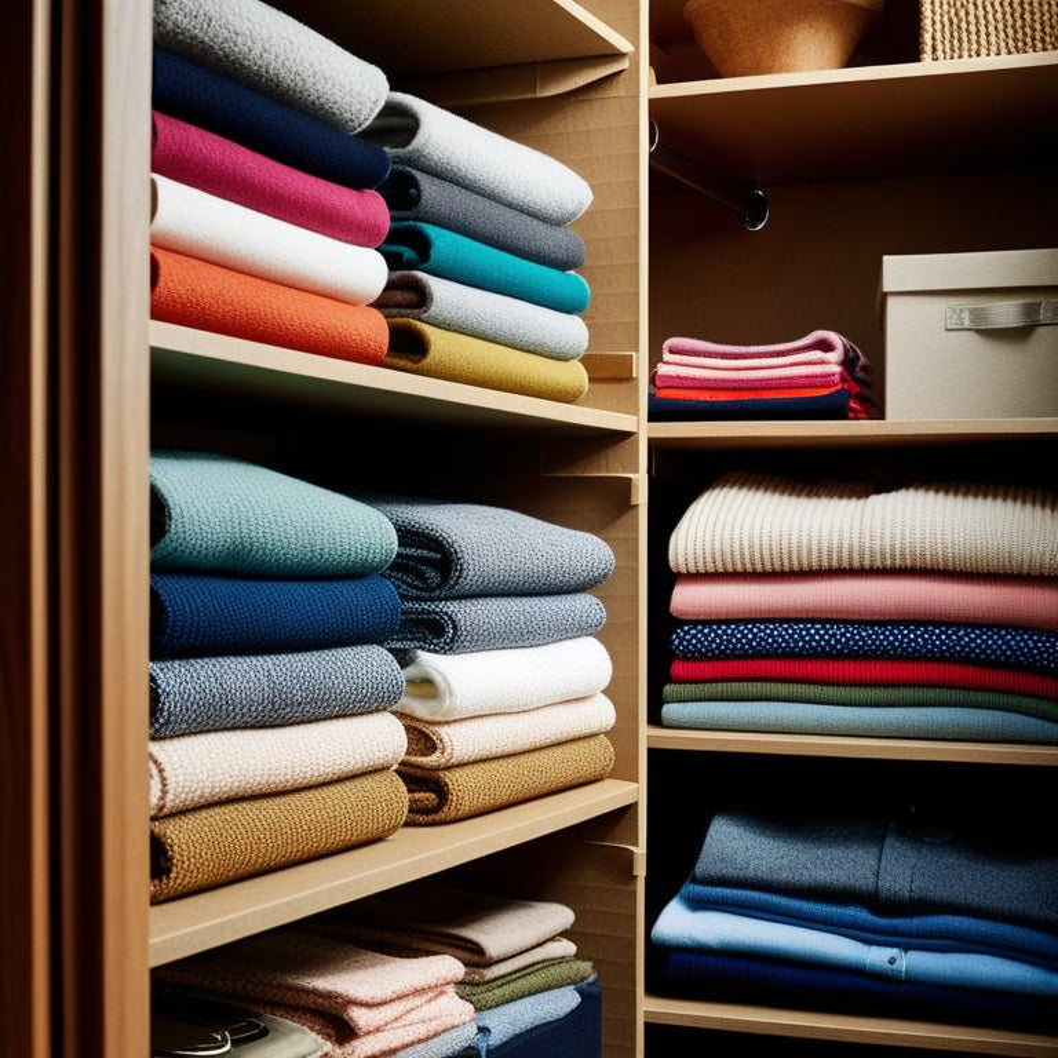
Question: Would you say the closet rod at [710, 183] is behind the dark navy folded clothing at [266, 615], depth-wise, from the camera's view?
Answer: yes

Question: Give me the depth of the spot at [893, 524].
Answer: 264.4 centimetres

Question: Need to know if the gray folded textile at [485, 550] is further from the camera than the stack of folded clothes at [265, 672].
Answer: yes

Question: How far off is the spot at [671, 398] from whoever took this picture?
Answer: 274.4 centimetres

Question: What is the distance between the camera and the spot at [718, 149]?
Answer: 289.0 centimetres

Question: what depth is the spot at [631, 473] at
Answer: 250.8 centimetres

